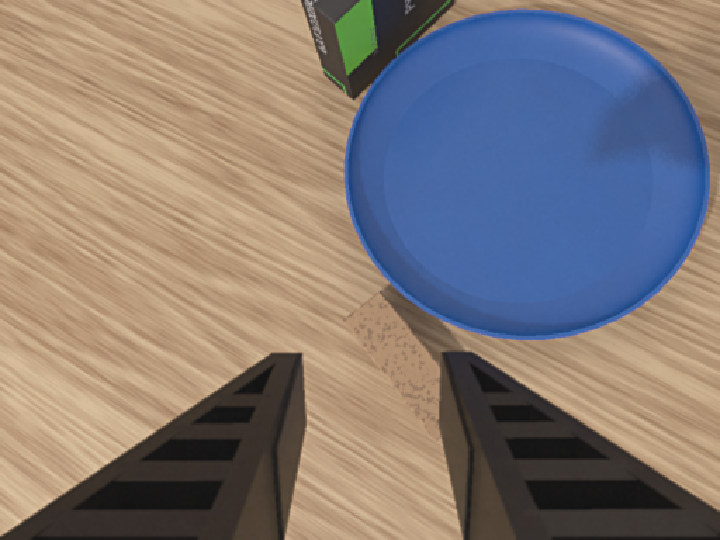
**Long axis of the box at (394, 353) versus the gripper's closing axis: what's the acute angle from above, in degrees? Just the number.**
53

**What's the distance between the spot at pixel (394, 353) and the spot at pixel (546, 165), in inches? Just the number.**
5

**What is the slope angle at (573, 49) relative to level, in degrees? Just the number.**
29

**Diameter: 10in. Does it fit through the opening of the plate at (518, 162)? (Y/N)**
N

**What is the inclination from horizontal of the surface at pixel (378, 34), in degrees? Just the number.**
90

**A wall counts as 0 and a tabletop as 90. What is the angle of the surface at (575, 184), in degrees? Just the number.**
90

